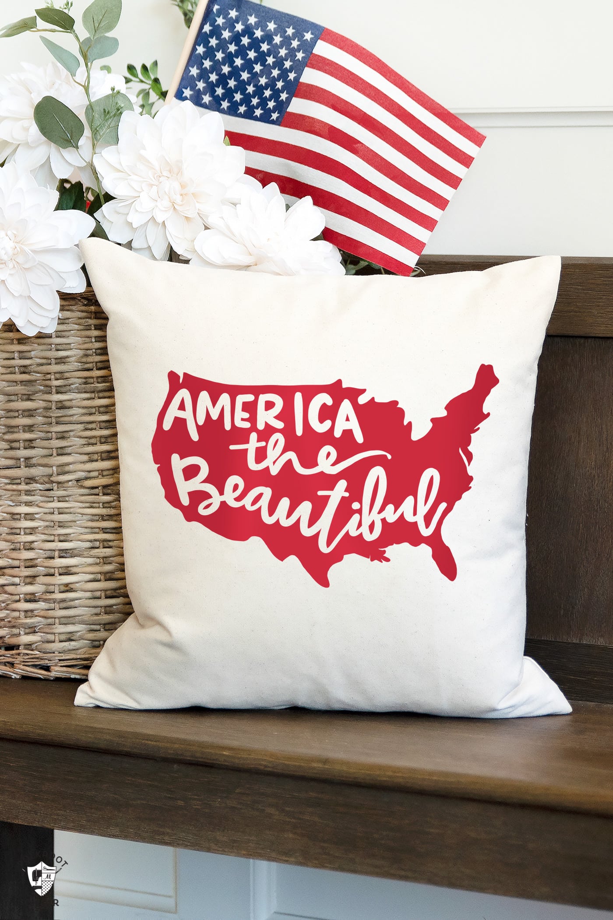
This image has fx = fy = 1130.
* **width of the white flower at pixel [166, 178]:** 14.8 cm
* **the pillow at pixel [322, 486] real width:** 40.2 cm
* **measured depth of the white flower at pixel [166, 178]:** 109.0 cm
